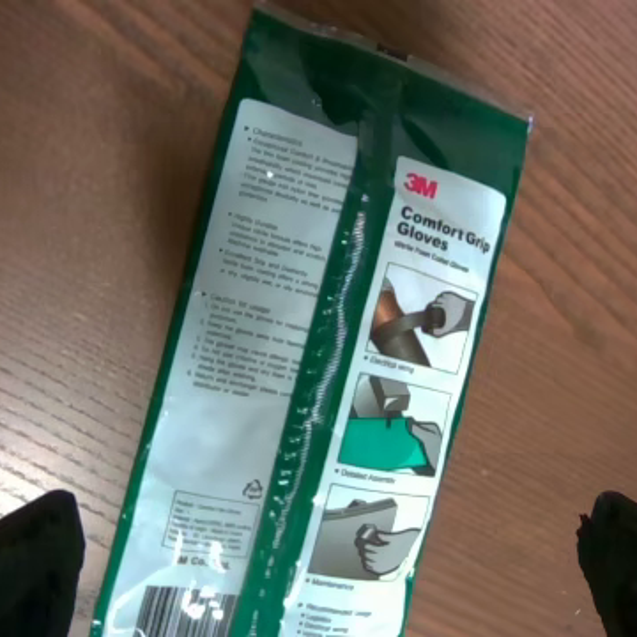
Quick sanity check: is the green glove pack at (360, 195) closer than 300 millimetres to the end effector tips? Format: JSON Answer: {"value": true}
